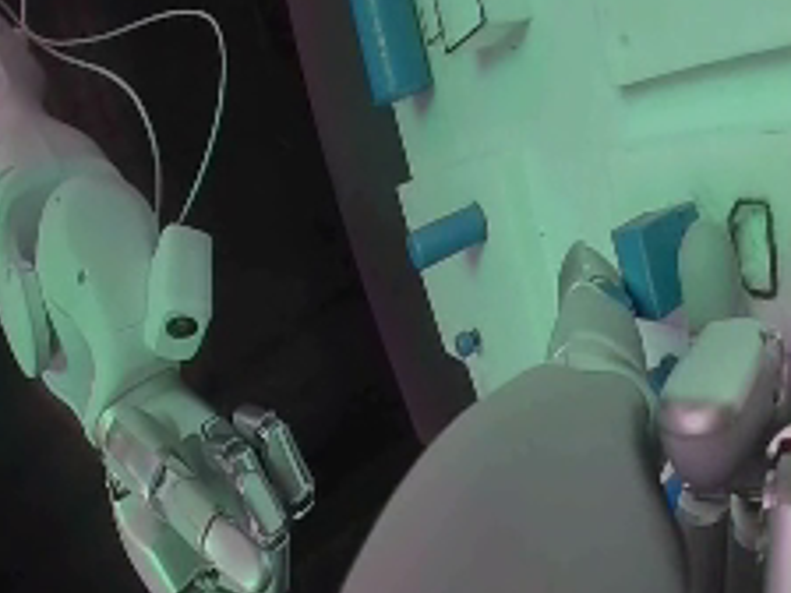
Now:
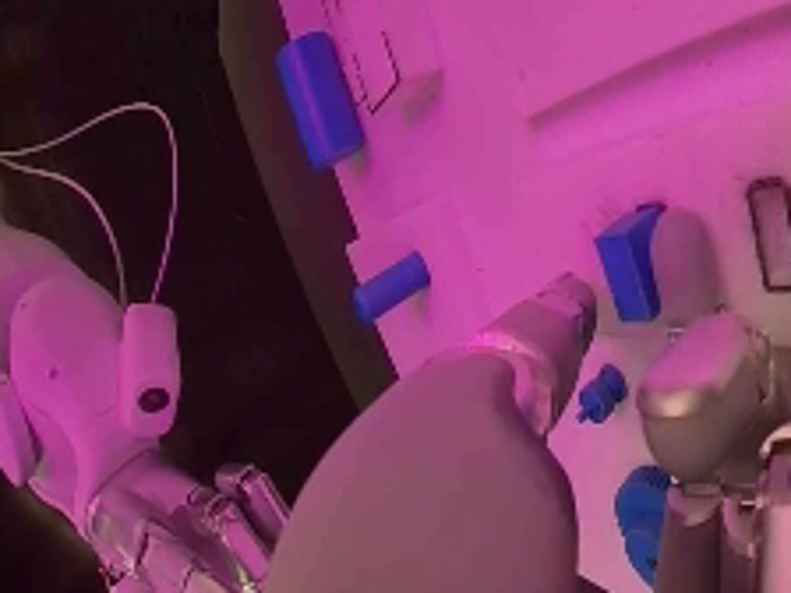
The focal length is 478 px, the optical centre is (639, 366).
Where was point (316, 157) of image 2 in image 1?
[379, 91]
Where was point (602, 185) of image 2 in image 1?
[700, 171]
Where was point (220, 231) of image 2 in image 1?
[262, 153]
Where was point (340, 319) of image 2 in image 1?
[381, 262]
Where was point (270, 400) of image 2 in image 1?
[294, 329]
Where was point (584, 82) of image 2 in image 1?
[697, 59]
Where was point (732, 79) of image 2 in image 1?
out of view
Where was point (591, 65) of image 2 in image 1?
[707, 42]
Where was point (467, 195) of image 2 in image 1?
[540, 156]
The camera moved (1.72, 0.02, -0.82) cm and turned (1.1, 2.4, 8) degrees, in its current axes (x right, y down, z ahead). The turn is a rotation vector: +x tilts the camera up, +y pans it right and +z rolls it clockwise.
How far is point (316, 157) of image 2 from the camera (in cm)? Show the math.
Match in image 1: (379, 91)
Lens distortion: too large to triangulate
Estimated depth ≈ 21.7 cm
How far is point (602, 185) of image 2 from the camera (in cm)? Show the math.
Match in image 1: (700, 171)
Lens distortion: too large to triangulate
Estimated depth ≈ 14.2 cm
